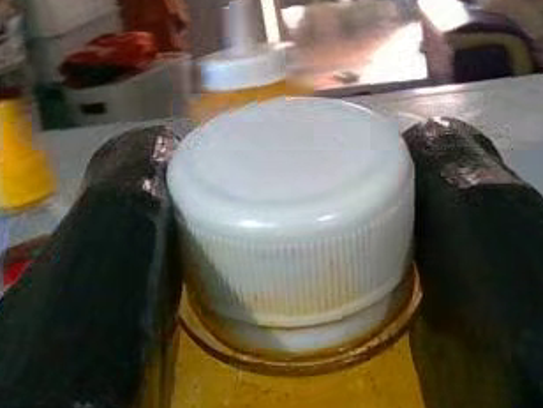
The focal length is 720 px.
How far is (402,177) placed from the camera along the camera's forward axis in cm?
7.8

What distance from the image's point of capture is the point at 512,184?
0.258 feet

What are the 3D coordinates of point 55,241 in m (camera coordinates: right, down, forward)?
(-0.021, 0.004, 0.069)

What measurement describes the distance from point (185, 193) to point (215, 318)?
15 mm

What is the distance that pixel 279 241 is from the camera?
72mm

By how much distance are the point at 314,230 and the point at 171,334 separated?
1.8 cm

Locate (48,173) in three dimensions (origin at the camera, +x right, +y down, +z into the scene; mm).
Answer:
(-107, -14, 338)

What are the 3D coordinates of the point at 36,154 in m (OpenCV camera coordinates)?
(-0.111, -0.023, 0.333)

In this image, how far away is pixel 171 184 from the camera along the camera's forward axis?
0.08 meters

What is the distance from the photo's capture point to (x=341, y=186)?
0.07 m

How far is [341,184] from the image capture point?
7.5 centimetres

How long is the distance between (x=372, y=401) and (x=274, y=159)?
0.094ft

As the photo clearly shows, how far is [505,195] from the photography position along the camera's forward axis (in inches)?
3.01

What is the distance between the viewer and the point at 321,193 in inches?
2.90

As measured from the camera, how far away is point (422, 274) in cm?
8.1
